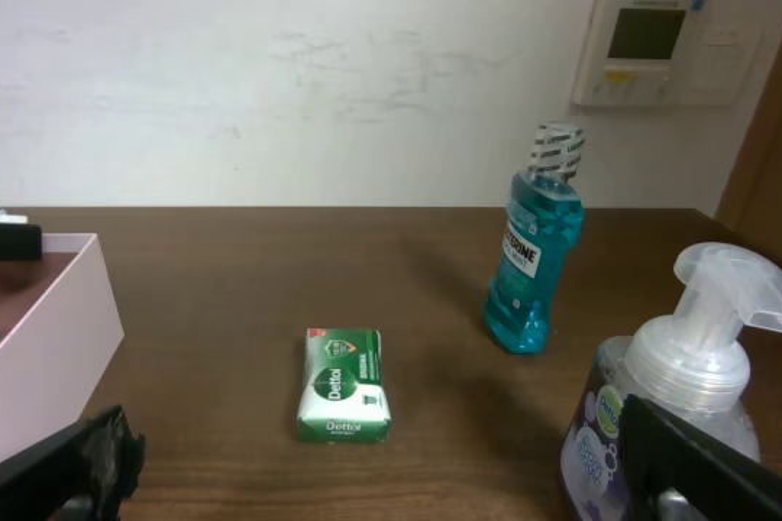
**Does the teal mouthwash bottle located at column 545, row 207 appear on the left or right relative to the tool tip?
A: right B: left**
A

**How far is the pump bottle located at column 681, row 366 laterally from where the fingertips are?
A: left: 13.4cm B: right: 13.4cm**
B

**Along the approach axis only, how far from the fingertips to the green soap packet located at column 342, row 417?
A: 8.4cm B: 25.8cm C: 14.7cm**
C

**How much approach distance remains between the fingertips and the pump bottle located at column 681, row 366?
A: 2.2cm B: 4.3cm C: 8.5cm**
C

**Which way is the green soap packet located at column 342, row 417 from the fingertips, left or right, and how far? (in centimeters)**
left: 0.9cm

**After a 10cm push forward along its pointing axis, is the end effector still shy of the teal mouthwash bottle located at column 545, row 207?
A: No B: Yes**
B

